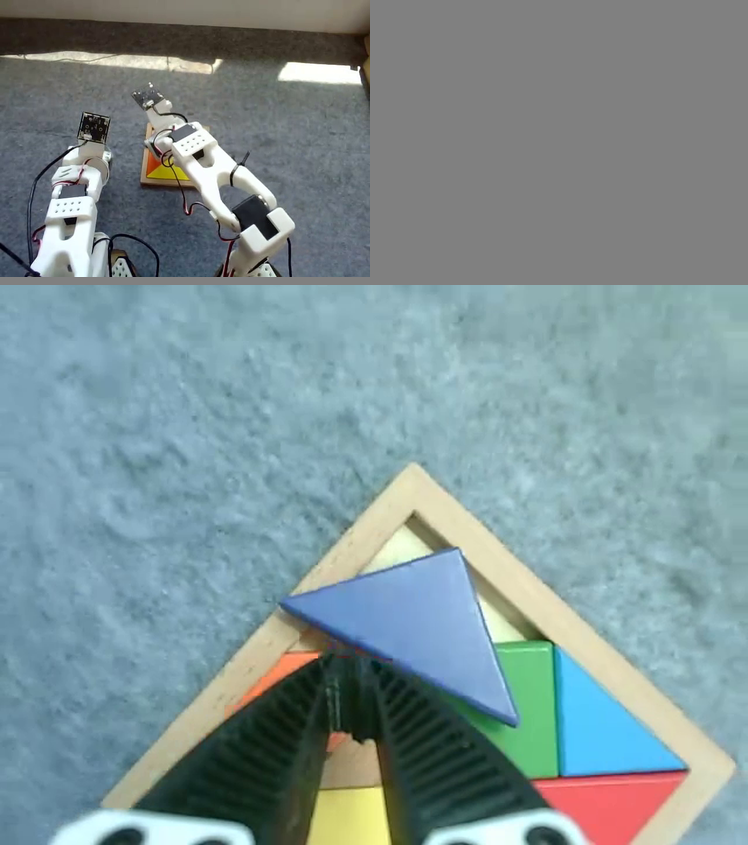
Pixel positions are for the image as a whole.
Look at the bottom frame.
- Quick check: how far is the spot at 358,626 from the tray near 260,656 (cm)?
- It's about 2.9 centimeters.
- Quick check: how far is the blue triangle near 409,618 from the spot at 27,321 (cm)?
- It's about 13.2 centimeters.
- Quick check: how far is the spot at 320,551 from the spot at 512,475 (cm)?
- It's about 5.8 centimeters.
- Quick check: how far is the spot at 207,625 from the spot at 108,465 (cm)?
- It's about 5.1 centimeters.
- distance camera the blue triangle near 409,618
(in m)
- Looks like 0.128 meters.
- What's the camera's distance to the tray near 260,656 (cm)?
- The tray near 260,656 sits about 13.7 centimeters away.
